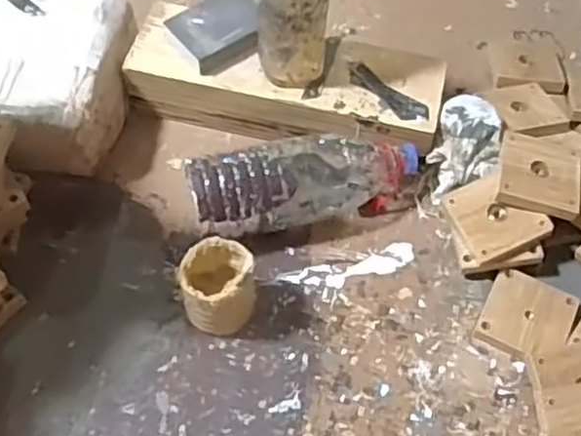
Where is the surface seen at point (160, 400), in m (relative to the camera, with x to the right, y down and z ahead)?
(-0.115, 0.162, 0.612)

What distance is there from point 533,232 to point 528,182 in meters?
0.051

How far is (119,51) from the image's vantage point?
74.6 centimetres

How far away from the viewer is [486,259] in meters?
0.667

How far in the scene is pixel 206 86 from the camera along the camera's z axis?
742mm

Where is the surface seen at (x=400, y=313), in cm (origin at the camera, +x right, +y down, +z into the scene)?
(10.9, 9.5, 67.3)

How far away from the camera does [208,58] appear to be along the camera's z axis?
2.393 feet

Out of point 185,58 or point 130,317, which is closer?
point 130,317

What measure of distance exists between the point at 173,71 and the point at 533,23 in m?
0.490

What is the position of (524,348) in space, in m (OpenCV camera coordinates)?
(0.222, 0.124, 0.637)

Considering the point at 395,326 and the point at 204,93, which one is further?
the point at 204,93

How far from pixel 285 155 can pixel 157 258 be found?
6.59 inches

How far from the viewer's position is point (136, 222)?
0.723 m

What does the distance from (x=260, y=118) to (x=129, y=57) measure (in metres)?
0.156

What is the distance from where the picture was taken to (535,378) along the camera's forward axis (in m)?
0.608

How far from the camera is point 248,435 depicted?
0.594m

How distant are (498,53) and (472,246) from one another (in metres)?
0.321

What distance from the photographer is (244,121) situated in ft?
2.514

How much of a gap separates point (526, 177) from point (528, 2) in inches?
14.20

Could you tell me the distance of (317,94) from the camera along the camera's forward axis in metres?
0.733

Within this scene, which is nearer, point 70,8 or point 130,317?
point 130,317
